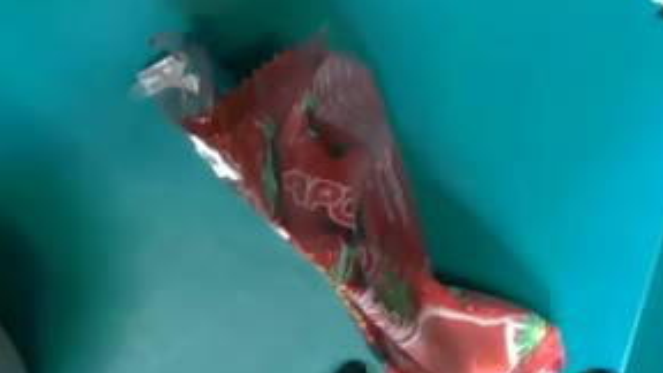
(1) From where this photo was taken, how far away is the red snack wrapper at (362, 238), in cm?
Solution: about 13.9cm
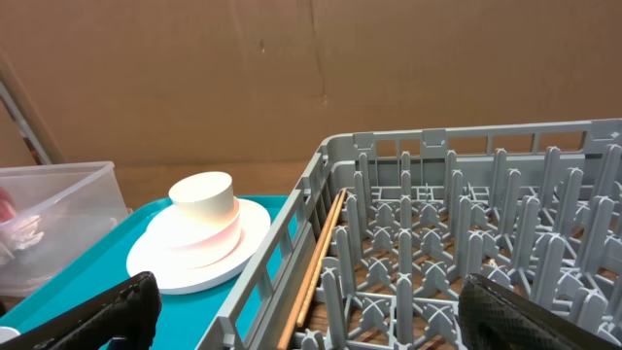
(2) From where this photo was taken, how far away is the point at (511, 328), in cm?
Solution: about 7.2cm
